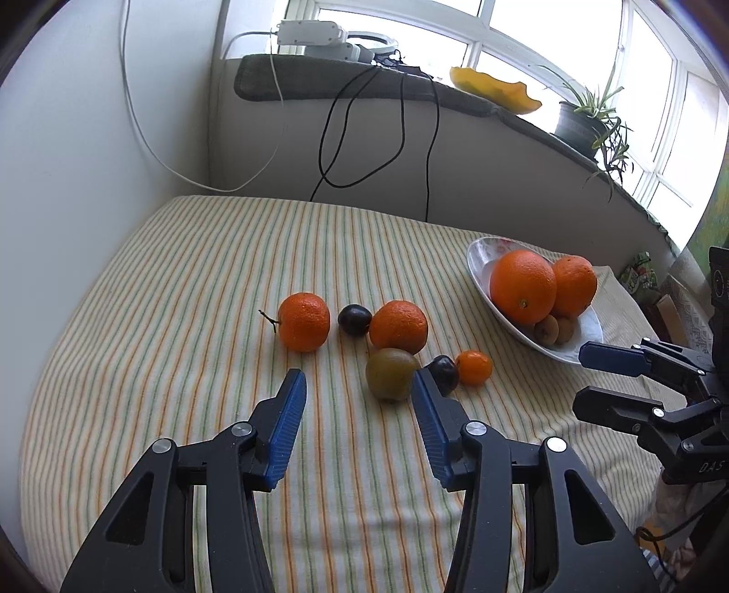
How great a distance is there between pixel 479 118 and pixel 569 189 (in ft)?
0.902

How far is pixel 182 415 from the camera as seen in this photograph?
0.413 ft

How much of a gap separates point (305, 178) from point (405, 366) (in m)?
0.376

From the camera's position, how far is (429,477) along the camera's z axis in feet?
0.424

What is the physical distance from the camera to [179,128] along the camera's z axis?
0.267m

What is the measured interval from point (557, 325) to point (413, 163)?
342mm

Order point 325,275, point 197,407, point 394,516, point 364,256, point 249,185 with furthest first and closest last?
point 249,185, point 364,256, point 325,275, point 197,407, point 394,516

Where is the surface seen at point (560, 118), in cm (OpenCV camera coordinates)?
(48.7, -44.8, 43.0)

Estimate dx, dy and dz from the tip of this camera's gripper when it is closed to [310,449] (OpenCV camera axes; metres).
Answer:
(-0.025, 0.042, 0.001)

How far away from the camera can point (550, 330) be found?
0.207m

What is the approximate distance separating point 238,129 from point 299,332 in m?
0.388

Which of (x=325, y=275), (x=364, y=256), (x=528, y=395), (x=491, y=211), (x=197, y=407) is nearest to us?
(x=197, y=407)

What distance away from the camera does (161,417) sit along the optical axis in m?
0.121

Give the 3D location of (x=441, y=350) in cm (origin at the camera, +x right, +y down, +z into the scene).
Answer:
(6.2, 3.5, 20.2)

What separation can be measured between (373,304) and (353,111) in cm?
31.9

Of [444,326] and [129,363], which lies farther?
[444,326]

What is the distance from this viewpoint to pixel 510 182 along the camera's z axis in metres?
0.443

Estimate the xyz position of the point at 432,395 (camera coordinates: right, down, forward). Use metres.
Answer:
(0.027, 0.033, 0.096)

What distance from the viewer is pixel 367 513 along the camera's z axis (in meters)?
0.111

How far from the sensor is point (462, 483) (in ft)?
0.208

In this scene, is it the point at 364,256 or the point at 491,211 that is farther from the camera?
the point at 491,211

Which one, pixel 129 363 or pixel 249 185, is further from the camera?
pixel 249 185

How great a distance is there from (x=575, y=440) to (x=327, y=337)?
0.215m

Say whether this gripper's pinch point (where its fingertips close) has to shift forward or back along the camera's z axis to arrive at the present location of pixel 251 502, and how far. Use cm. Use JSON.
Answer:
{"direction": "back", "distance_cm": 7.8}

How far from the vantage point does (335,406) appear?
15.3 centimetres

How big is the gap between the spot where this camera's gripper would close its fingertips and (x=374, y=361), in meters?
0.028

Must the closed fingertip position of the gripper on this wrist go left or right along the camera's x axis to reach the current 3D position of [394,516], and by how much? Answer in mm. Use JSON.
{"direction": "right", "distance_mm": 18}
